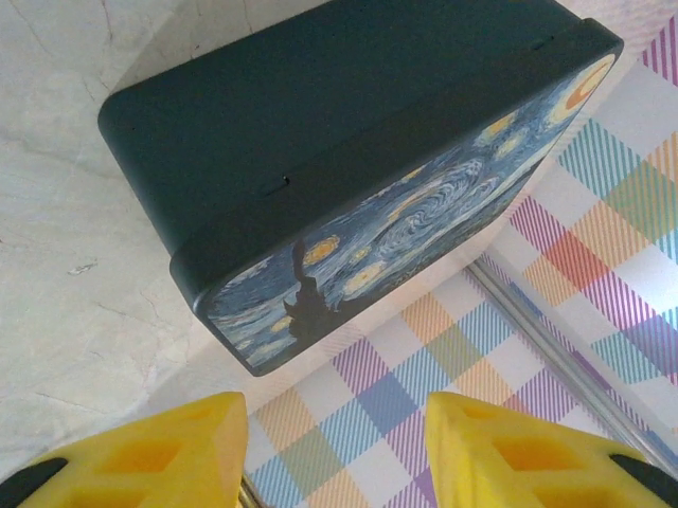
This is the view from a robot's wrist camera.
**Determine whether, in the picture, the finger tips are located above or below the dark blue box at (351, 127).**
Below

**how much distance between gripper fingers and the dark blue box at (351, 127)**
About 3.1 inches

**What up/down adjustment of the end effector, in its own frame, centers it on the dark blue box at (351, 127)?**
Up by 2.1 inches

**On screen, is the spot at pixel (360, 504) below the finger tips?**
Yes

